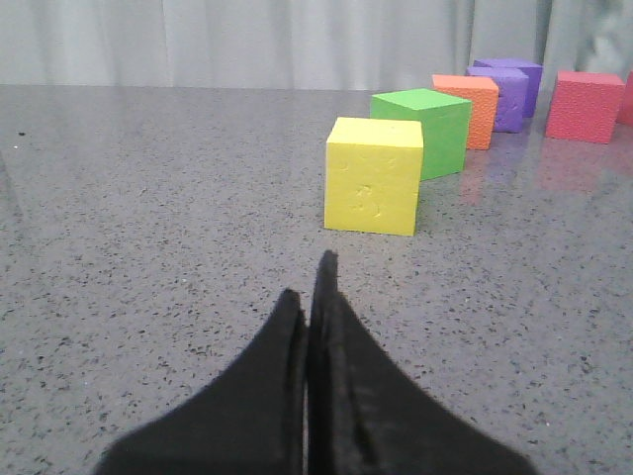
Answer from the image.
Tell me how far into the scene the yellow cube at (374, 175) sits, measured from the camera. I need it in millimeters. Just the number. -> 307
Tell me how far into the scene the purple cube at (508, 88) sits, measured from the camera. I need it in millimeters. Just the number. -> 516
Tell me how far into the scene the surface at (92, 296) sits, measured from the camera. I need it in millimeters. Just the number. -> 258
